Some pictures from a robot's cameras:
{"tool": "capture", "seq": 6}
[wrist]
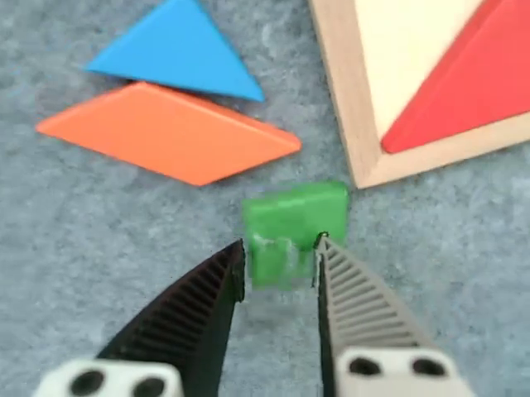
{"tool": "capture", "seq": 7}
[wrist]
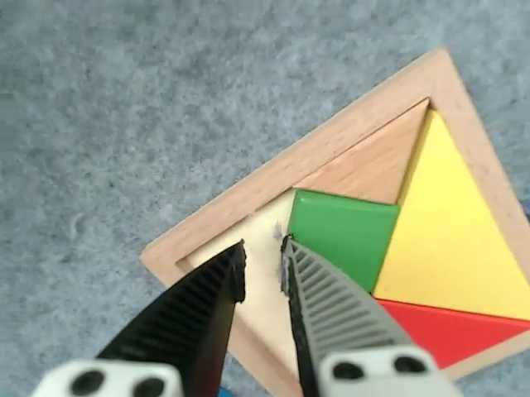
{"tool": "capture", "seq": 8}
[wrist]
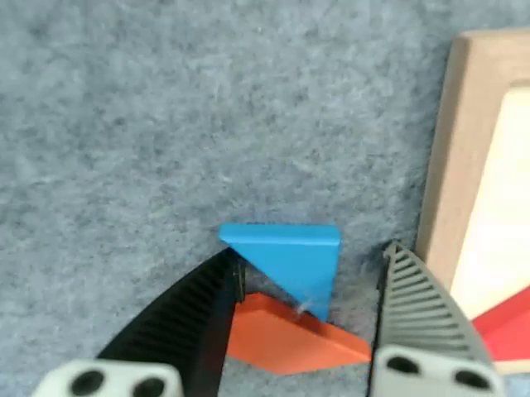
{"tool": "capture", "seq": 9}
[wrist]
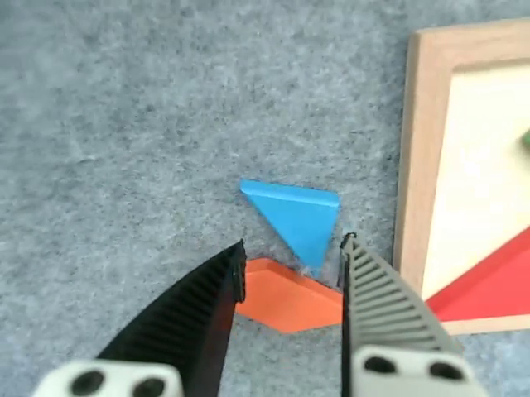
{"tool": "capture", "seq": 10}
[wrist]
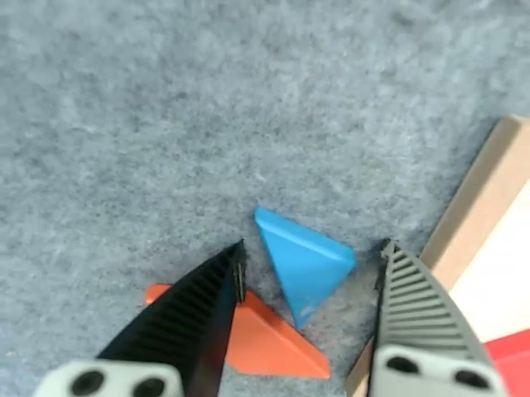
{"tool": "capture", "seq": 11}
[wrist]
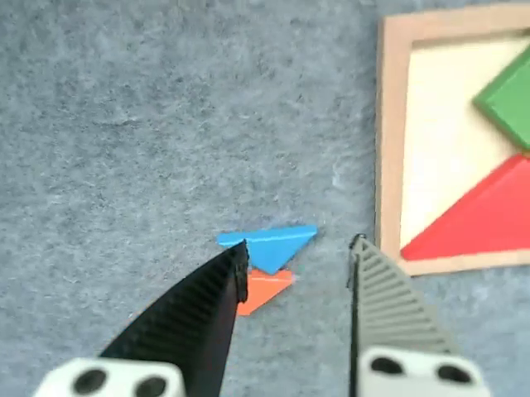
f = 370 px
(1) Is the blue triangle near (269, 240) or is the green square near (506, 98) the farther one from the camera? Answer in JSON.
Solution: {"value": "blue triangle"}
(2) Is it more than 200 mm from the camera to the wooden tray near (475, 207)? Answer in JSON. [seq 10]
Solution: {"value": false}
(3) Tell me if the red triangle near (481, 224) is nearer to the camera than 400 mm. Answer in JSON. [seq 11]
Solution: {"value": true}
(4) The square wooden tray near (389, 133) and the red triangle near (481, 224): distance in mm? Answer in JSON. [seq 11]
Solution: {"value_mm": 63}
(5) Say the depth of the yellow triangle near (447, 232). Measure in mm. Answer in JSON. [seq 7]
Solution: {"value_mm": 127}
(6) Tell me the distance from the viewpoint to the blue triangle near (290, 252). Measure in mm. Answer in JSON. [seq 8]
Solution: {"value_mm": 106}
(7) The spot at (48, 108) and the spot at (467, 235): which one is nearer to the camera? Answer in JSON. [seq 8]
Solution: {"value": "spot at (48, 108)"}
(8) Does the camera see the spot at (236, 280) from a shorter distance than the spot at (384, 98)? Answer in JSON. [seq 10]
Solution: {"value": false}
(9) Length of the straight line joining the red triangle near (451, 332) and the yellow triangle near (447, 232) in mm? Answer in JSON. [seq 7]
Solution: {"value_mm": 42}
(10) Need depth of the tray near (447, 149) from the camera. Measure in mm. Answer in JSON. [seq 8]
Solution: {"value_mm": 91}
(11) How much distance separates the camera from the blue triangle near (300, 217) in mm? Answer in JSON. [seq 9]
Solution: {"value_mm": 129}
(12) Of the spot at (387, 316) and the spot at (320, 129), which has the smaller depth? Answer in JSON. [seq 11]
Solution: {"value": "spot at (387, 316)"}
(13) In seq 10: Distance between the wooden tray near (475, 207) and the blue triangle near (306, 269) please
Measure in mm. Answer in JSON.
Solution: {"value_mm": 49}
